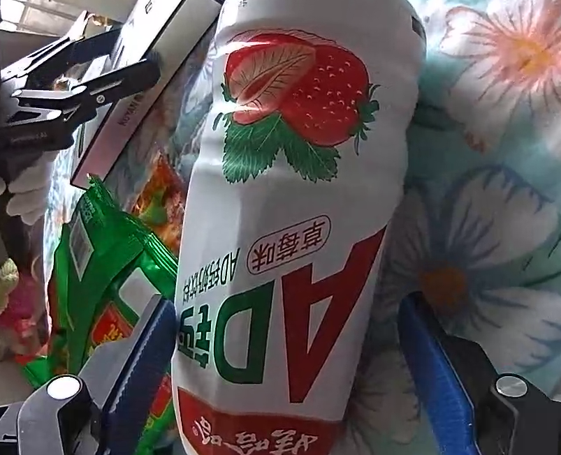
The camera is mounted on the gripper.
Input: Checking: how far is pixel x=311, y=93 from my camera right now? Measure in centimetres. Round it. Format: JSON
Output: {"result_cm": 10}
Input: How far off is pixel x=272, y=230 from whoever took this picture? Measure in centimetres. Round it. Format: JSON
Output: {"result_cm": 10}
Input: Compute the depth of pixel x=311, y=280 in camera coordinates. Measure in centimetres. Round it. Format: JSON
Output: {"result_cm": 10}
Input: How far does pixel x=496, y=102 lie from the point of view of this shot? Measure in centimetres. Round it. Format: JSON
Output: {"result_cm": 12}
Input: What depth would a depth sensor at the camera report for pixel x=549, y=105? Measure in centimetres. Round it. Format: JSON
Output: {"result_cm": 11}
Input: How far away does pixel x=457, y=79 sit from the point where this was shot? Measure in centimetres. Round it. Format: JSON
Output: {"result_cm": 13}
Input: Distance of pixel x=531, y=5 from the lens? Measure in centimetres. Round it. Format: JSON
Output: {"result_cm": 11}
